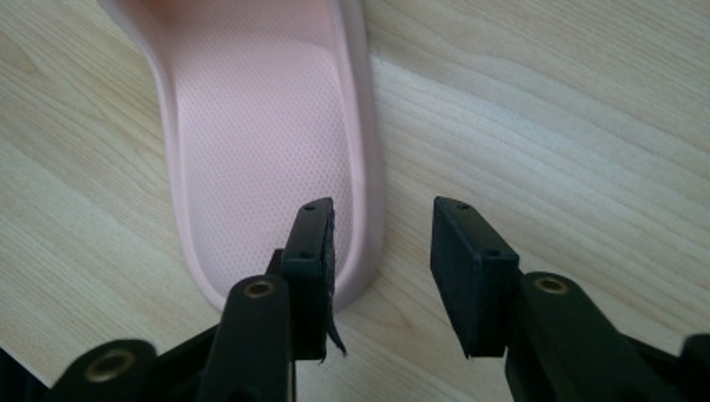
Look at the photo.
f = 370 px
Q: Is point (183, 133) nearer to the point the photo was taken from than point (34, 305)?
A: Yes.
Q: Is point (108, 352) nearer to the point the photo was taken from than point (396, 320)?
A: Yes.
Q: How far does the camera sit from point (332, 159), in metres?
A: 0.142
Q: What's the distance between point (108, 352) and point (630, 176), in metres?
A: 0.190
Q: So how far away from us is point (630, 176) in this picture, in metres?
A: 0.156
